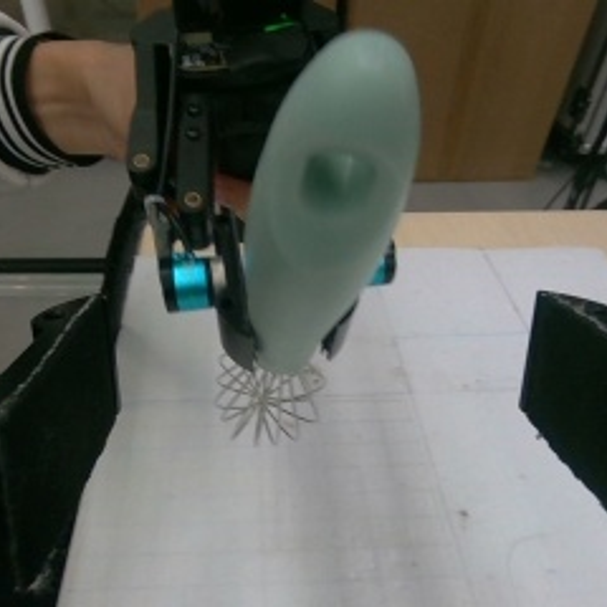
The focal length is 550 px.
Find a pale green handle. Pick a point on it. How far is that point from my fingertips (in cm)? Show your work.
Where the fingertips would meet: at (306, 334), depth ~ 11.2 cm
Pale green handle: at (335, 170), depth ~ 9.0 cm
Ahead = object depth - fingertip depth = 9.0 - 11.2 = -2.2 cm
Right of the fingertips ~ 0.3 cm
Down from the fingertips ~ -2.8 cm
Distance = sqrt(ahead**2 + right**2 + down**2) = sqrt((-2.2)**2 + 0.3**2 + (-2.8)**2) = 3.6 cm
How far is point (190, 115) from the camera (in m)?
0.182
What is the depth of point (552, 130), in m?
2.133
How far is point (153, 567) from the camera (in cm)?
34.0
